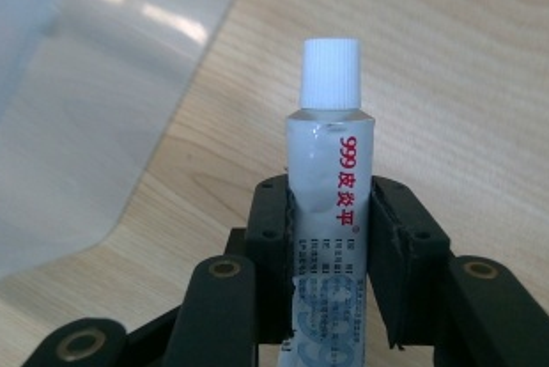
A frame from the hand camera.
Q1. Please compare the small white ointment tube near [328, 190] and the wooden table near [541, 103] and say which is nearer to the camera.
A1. The small white ointment tube is the nearer one.

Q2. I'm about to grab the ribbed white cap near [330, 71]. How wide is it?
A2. Just about 0.5 inches.

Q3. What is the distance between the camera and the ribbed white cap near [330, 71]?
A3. The ribbed white cap near [330, 71] sits about 3.5 inches away.

